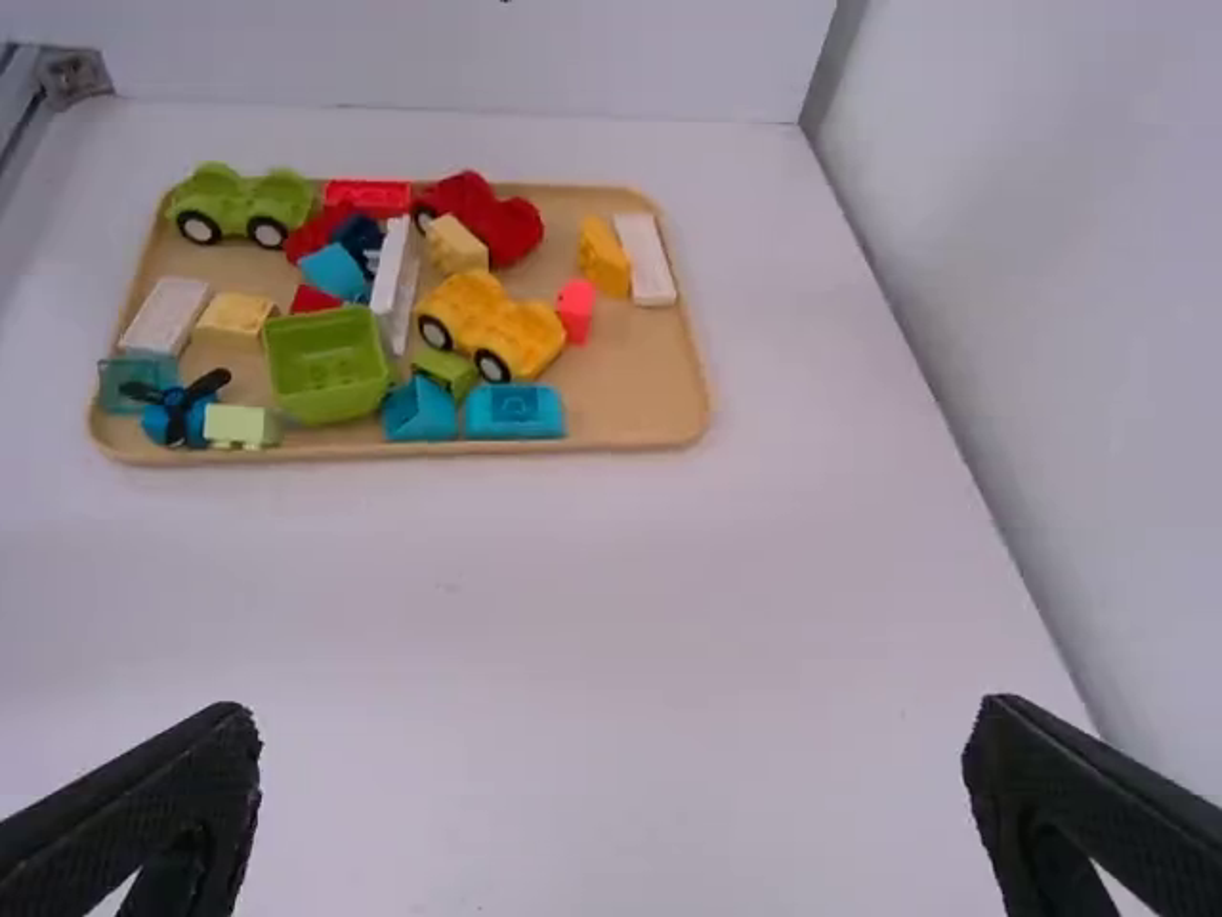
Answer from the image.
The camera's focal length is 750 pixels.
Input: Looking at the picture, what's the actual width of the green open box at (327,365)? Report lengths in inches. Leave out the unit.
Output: 2.9
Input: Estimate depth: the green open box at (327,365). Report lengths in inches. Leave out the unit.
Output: 18.4
